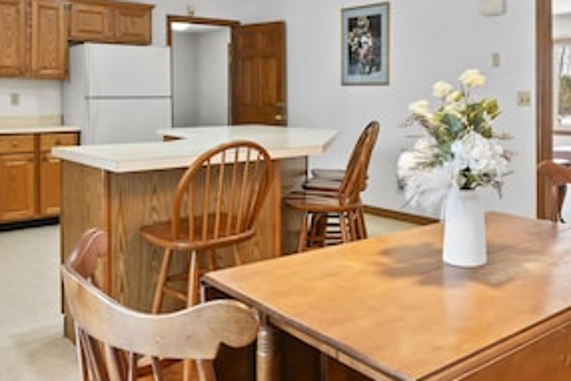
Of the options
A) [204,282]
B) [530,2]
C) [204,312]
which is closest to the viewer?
[204,312]

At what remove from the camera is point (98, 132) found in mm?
5469

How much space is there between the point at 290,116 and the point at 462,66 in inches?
96.7

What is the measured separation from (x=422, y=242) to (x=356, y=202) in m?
1.34

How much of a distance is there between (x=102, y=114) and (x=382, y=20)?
8.81ft

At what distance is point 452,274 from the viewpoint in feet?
4.61

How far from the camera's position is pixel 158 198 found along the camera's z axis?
2.74m

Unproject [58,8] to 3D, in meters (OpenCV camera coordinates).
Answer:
(-2.06, -1.69, 5.52)

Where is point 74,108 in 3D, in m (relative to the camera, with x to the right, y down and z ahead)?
(-1.93, -0.79, 5.67)

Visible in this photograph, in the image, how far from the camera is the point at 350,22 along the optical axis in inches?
221

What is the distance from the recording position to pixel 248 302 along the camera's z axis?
1.29 meters

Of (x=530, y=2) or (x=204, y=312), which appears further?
(x=530, y=2)

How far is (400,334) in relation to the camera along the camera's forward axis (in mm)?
1068

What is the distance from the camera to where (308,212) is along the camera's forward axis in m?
3.06

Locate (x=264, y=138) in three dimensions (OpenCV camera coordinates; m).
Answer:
(-0.10, -0.29, 3.21)

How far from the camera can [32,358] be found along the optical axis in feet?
9.40

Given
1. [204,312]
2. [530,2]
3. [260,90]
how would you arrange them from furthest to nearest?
[260,90] > [530,2] > [204,312]

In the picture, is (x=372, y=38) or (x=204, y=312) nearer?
(x=204, y=312)

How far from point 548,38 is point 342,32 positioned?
90.5 inches

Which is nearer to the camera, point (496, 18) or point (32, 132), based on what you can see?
point (496, 18)

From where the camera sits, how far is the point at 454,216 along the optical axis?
4.74 ft

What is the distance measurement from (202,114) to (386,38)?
3.81 metres

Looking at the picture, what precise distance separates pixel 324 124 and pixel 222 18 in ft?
6.08
